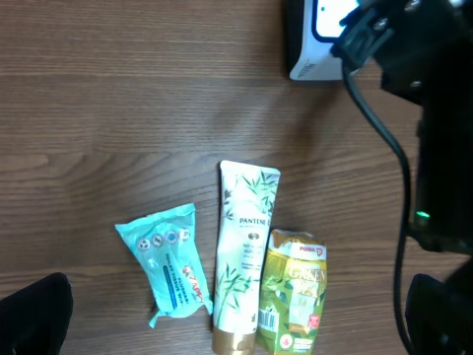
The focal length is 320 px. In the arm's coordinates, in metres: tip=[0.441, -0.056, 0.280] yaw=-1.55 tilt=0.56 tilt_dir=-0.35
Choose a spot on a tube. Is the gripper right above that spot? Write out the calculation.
Tube: at (248, 180)
Going straight down, the gripper lands at: (178, 222)
Error right in the image ≈ 0.080 m
Error up in the image ≈ 0.048 m
Image right, in the arm's axes = (cos(yaw), sin(yaw)) = (cos(-1.55), sin(-1.55)) = (0.021, -1.000)
Image up, in the arm's axes = (-sin(yaw), cos(yaw)) = (1.000, 0.021)
Move = error right × image right + error up × image up = 0.080 × (0.021, -1.000) + 0.048 × (1.000, 0.021) = (0.050, -0.079) m
New position = tip + move = (0.441, -0.056) + (0.050, -0.079) = (0.491, -0.135) m
Distance to move = √(0.050² + (-0.079)²) = 0.093 m
Lined up (within 0.02 m)? 0.093 ≥ 0.02, so no
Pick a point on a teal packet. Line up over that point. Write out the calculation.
Teal packet: at (159, 236)
Going straight down, the gripper lands at: (178, 222)
Error right in the image ≈ -0.020 m
Error up in the image ≈ -0.014 m
Image right, in the arm's axes = (cos(yaw), sin(yaw)) = (cos(-1.55), sin(-1.55)) = (0.021, -1.000)
Image up, in the arm's axes = (-sin(yaw), cos(yaw)) = (1.000, 0.021)
Move = error right × image right + error up × image up = -0.020 × (0.021, -1.000) + (-0.014) × (1.000, 0.021) = (-0.014, 0.020) m
New position = tip + move = (0.441, -0.056) + (-0.014, 0.020) = (0.427, -0.036) m
Distance to move = √((-0.014)² + 0.020²) = 0.024 m
Lined up before moving (within 0.02 m)? 0.024 ≥ 0.02, so no
